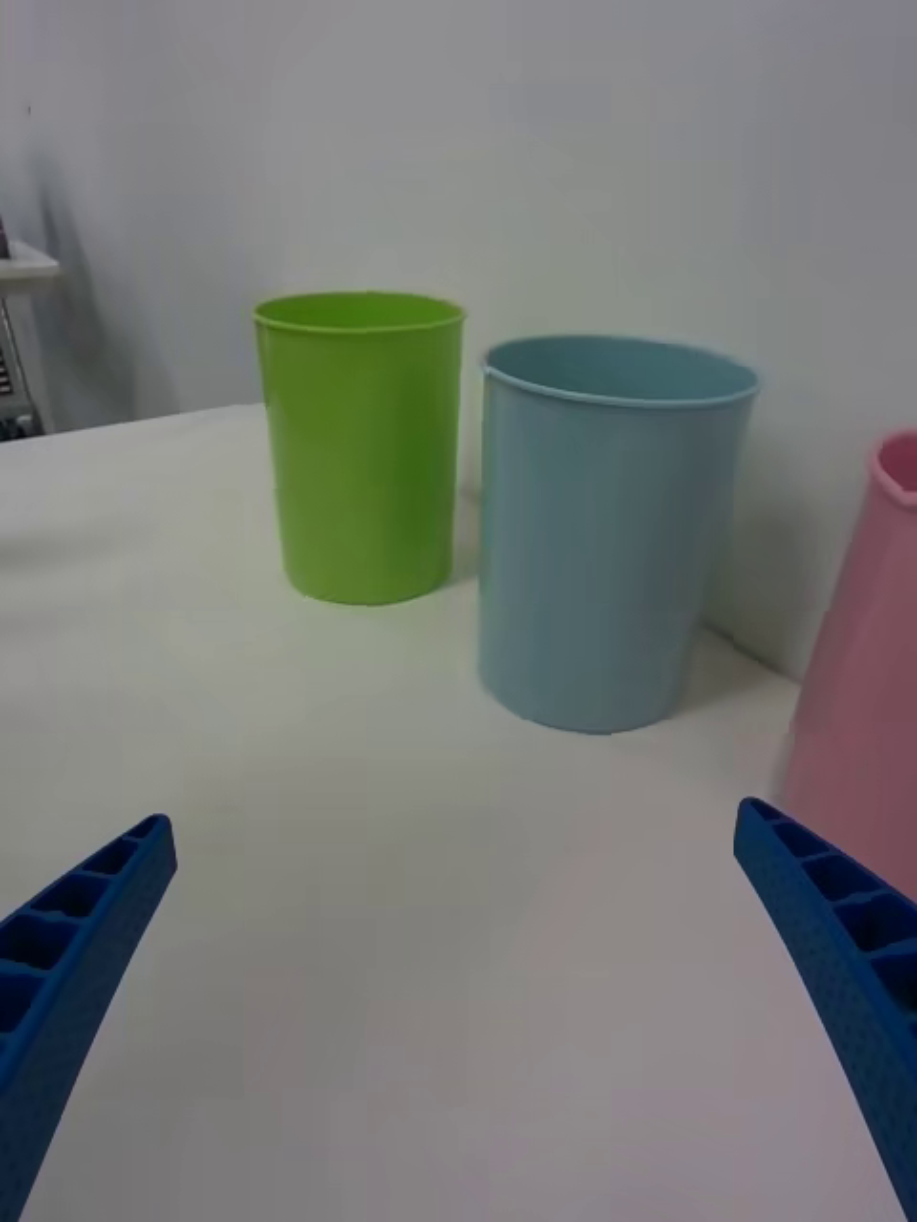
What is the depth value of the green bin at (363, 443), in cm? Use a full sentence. The camera sees the green bin at (363, 443) at a depth of 55.1 cm.
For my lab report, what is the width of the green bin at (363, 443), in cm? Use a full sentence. From the image, the width of the green bin at (363, 443) is estimated at 14.9 cm.
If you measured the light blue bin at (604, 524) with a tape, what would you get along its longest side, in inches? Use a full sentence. Measured along its longest side, the light blue bin at (604, 524) is about 10.5 in.
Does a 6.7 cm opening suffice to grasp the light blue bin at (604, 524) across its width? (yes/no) No.
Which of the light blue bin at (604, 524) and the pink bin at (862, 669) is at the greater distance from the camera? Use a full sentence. Comparing the pink bin at (862, 669) and the light blue bin at (604, 524), the more distant object is the light blue bin.
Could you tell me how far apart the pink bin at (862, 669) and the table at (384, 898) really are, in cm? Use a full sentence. distance from the pink bin at (862, 669) to the table at (384, 898) is roughly 25.0 cm
